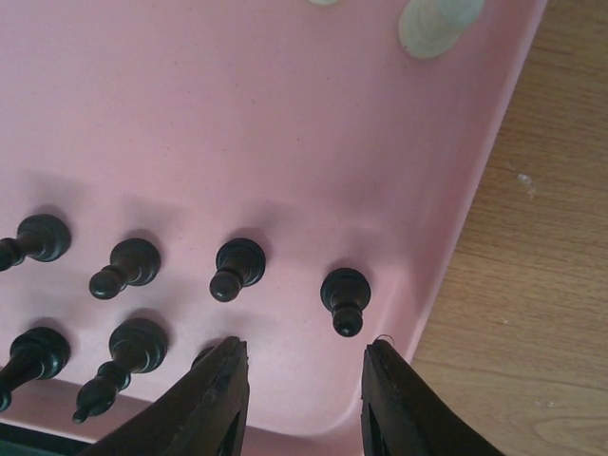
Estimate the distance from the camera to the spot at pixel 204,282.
approximately 12.4 cm
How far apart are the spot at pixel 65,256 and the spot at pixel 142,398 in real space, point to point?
approximately 6.0 cm
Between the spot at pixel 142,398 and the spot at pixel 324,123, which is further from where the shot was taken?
the spot at pixel 142,398
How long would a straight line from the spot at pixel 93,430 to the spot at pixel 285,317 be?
approximately 8.2 cm
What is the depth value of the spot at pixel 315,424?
approximately 13.8 cm
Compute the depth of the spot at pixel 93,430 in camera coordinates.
approximately 13.2 cm
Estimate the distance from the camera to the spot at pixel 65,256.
approximately 12.4 cm
